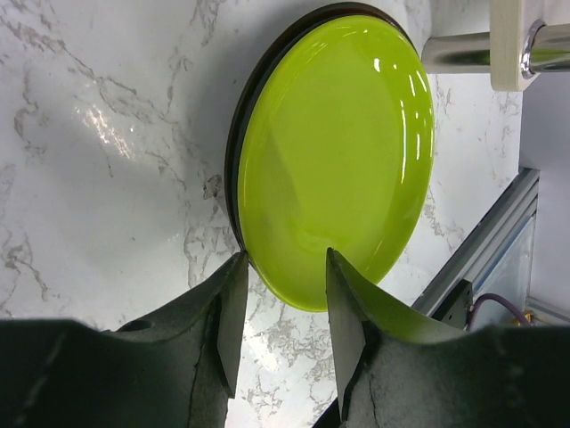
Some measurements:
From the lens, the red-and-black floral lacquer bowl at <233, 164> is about 142mm away.
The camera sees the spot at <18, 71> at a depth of 111mm.
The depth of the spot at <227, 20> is 149mm.
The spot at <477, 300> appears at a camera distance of 398mm.
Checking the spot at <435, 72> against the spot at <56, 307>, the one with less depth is the spot at <56, 307>.
